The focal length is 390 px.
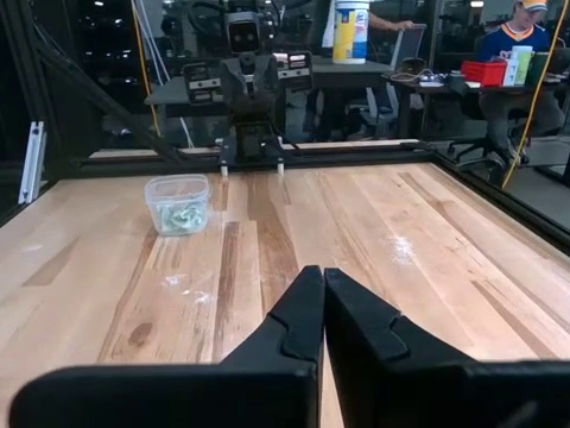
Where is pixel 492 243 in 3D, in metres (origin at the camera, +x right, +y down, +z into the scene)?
(0.260, 0.036, 0.479)

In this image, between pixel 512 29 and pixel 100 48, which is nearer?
pixel 512 29

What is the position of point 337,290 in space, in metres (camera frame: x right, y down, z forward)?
(0.012, 0.017, 0.087)

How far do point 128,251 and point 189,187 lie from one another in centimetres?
19.4

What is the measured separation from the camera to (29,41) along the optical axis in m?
0.618

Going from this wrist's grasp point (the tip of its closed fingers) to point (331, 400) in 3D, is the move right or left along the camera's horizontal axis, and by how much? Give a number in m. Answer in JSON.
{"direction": "right", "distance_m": 0.022}

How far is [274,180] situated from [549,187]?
9.162ft

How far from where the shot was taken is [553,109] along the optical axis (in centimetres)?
258.4

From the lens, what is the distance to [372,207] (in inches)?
23.04

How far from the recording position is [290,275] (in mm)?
425

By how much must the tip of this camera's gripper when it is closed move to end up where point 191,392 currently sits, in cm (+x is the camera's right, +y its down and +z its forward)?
(-2.0, -0.3, -7.4)

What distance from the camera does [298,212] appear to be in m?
0.572

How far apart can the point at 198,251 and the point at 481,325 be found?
1.042ft

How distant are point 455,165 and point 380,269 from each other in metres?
0.383

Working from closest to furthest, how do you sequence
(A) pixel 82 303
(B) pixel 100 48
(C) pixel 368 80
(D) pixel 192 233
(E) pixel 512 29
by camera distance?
(A) pixel 82 303
(D) pixel 192 233
(C) pixel 368 80
(E) pixel 512 29
(B) pixel 100 48

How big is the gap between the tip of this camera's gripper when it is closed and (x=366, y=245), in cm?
38.3

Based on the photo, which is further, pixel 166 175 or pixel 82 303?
pixel 166 175

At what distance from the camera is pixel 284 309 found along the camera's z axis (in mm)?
77

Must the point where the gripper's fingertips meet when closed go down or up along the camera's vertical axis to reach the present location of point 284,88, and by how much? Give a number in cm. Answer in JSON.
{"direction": "up", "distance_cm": 20.4}

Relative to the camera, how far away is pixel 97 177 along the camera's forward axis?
2.373 ft

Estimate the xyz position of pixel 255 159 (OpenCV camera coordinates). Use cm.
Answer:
(-5.6, -10.4, 74.5)

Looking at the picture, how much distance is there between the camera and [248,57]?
0.547 m

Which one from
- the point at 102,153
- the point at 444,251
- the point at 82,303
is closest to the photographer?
the point at 82,303

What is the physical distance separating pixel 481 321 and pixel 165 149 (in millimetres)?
597

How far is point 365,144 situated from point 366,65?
52.1 centimetres

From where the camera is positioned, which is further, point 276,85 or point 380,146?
point 380,146

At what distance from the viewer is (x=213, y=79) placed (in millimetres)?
553
